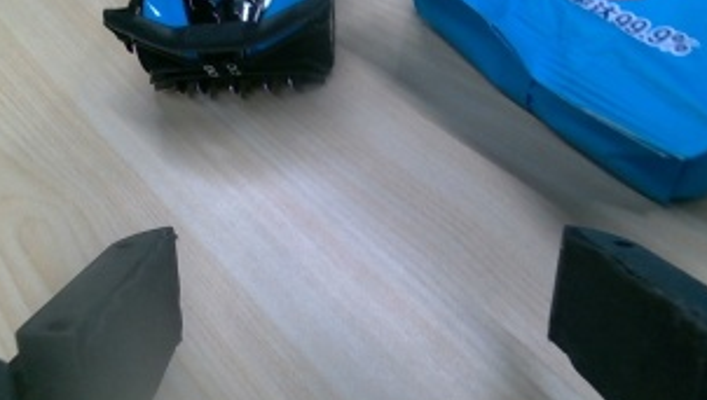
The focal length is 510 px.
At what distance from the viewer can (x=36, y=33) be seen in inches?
7.91

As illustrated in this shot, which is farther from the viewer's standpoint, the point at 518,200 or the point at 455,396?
the point at 518,200

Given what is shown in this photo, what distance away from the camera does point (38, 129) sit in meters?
0.17

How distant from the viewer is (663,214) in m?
0.14

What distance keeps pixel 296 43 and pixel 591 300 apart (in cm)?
11.0

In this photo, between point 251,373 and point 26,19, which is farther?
point 26,19

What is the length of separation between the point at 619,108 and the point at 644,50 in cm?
1.9

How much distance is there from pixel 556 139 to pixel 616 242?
0.07 m

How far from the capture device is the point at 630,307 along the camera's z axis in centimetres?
7.7

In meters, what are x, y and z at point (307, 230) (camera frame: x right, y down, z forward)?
(-0.013, 0.009, 0.143)

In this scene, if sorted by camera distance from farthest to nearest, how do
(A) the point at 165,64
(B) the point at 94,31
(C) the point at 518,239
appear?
1. (B) the point at 94,31
2. (A) the point at 165,64
3. (C) the point at 518,239

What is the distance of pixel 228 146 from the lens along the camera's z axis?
16.2cm

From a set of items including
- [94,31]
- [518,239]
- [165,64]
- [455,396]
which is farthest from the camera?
[94,31]

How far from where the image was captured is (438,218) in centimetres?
14.3

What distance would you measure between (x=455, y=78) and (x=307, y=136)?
0.05 metres

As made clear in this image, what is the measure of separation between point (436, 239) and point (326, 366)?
0.147ft

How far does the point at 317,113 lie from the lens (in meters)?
0.17

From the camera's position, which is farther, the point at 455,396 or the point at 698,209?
the point at 698,209

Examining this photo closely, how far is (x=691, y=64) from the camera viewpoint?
12.1 cm

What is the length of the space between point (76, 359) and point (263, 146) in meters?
0.11

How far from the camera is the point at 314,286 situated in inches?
5.24

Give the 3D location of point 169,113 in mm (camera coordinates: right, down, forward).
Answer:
(-63, -30, 171)

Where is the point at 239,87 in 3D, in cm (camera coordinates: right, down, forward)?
(-3.9, -3.8, 17.2)
